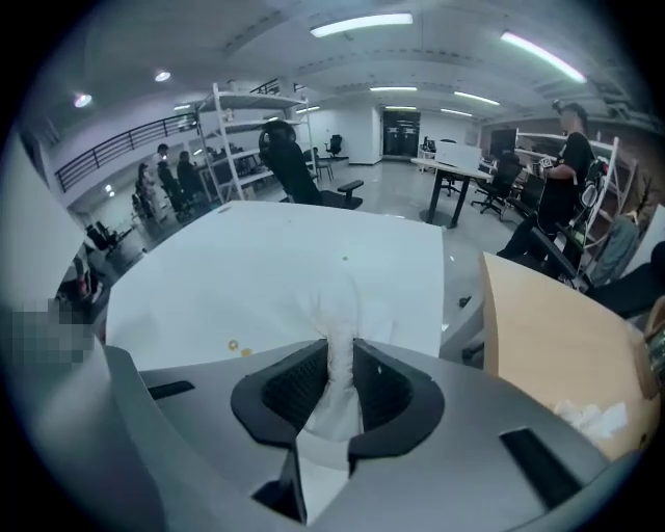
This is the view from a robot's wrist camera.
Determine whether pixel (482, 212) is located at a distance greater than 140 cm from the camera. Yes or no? Yes
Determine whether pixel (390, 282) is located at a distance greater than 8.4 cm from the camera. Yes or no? Yes
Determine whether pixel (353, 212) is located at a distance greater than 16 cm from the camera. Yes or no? Yes
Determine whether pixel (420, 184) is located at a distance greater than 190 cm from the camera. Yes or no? Yes
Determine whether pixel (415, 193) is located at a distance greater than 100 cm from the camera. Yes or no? Yes
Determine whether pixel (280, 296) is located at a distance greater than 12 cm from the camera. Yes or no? Yes
